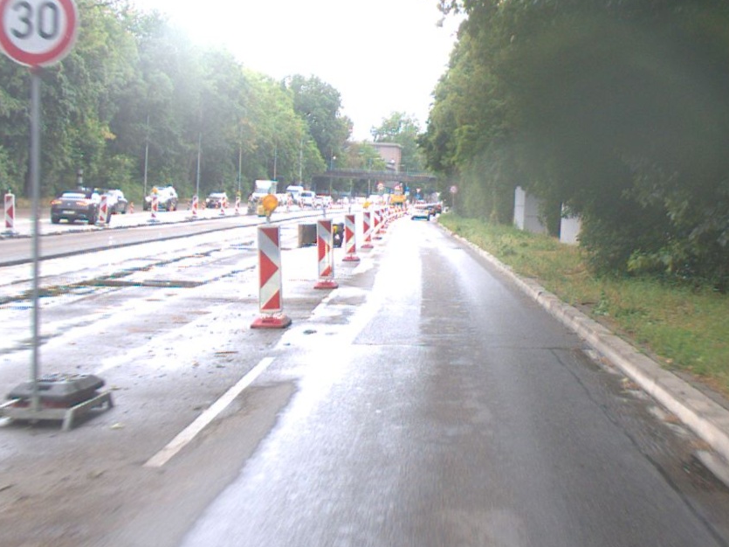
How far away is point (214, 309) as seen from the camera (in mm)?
20300

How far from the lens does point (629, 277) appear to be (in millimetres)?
25332

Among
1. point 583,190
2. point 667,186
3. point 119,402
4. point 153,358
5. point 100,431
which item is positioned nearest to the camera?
point 100,431

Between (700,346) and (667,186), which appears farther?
(667,186)

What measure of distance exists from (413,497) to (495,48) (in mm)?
22442

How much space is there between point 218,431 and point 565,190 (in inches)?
701

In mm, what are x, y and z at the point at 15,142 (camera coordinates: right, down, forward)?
(-19608, -7054, 81269)

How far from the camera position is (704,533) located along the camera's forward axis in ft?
22.1

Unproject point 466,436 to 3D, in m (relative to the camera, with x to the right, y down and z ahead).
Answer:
(0.69, 1.04, 9.50)

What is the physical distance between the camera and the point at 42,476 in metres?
8.21

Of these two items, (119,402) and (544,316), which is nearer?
(119,402)

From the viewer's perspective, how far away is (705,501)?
24.5ft

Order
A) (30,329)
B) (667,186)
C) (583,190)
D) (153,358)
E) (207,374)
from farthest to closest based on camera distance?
(583,190) → (667,186) → (30,329) → (153,358) → (207,374)

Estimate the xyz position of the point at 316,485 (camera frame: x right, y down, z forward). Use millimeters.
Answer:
(-259, 1105, 7869)

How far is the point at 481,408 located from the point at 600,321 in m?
6.85

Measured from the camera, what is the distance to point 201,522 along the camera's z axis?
276 inches

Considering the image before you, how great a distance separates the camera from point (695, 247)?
23328 mm

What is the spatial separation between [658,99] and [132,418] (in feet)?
35.9

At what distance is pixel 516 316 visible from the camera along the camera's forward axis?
1999cm

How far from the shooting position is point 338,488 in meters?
7.81

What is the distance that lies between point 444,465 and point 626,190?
17.9 meters

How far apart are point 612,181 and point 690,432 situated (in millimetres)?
16112

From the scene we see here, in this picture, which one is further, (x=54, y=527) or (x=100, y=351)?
(x=100, y=351)
